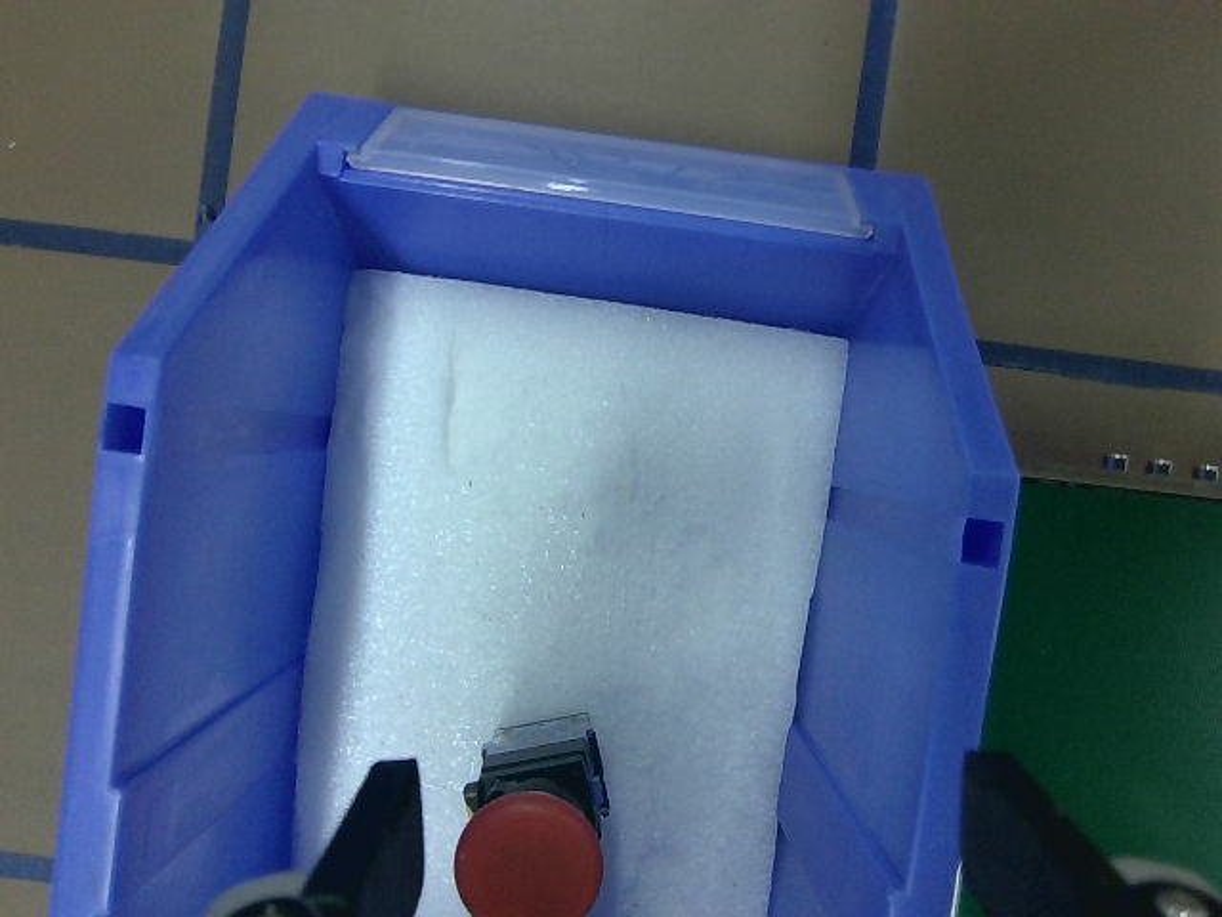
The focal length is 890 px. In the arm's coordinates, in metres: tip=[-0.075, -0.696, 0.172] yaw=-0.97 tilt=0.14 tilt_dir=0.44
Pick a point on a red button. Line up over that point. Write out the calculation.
Red button: pixel (533, 860)
Going straight down, the gripper lands at: (647, 640)
Error right in the picture ~ -0.034 m
Error up in the picture ~ -0.044 m
Picture right, in the arm's axes = (cos(yaw), sin(yaw)) = (cos(-0.97), sin(-0.97)) = (0.565, -0.825)
Picture up, in the arm's axes = (-sin(yaw), cos(yaw)) = (0.825, 0.565)
Move = error right * picture right + error up * picture up = -0.034 * (0.565, -0.825) + (-0.044) * (0.825, 0.565) = (-0.056, 0.003) m
Goal = tip + move = (-0.075, -0.696) + (-0.056, 0.003) = (-0.131, -0.693) m
Length of the move = sqrt((-0.056)**2 + 0.003**2) = 0.056 m
Lined up to begin with (within 0.02 m)? 0.056 >= 0.02, so no
